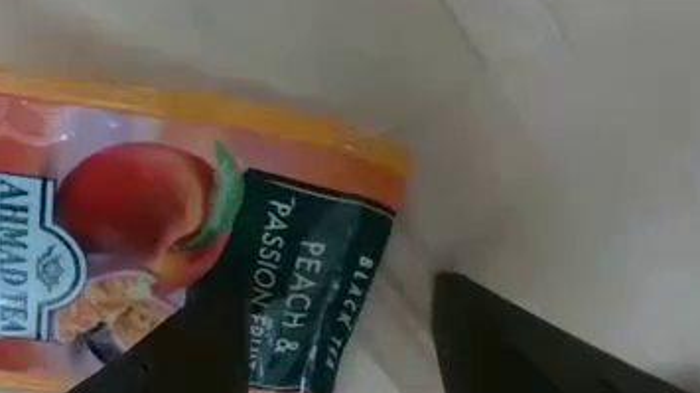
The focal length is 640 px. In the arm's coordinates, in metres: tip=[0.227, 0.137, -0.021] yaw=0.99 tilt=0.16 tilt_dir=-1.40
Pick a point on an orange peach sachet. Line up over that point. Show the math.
Orange peach sachet: at (140, 269)
Where the gripper would land: (345, 292)
Gap right in the picture ≈ -0.034 m
Gap up in the picture ≈ 0.006 m
Picture right, in the arm's axes = (cos(yaw), sin(yaw)) = (cos(0.99), sin(0.99)) = (0.549, 0.836)
Picture up, in the arm's axes = (-sin(yaw), cos(yaw)) = (-0.836, 0.549)
Move = gap right × picture right + gap up × picture up = -0.034 × (0.549, 0.836) + 0.006 × (-0.836, 0.549) = (-0.024, -0.025) m
New position = tip + move = (0.227, 0.137) + (-0.024, -0.025) = (0.203, 0.112) m
Distance to move = √((-0.024)² + (-0.025)²) = 0.035 m
Lined up before the move (within 0.02 m)? 0.035 ≥ 0.02, so no
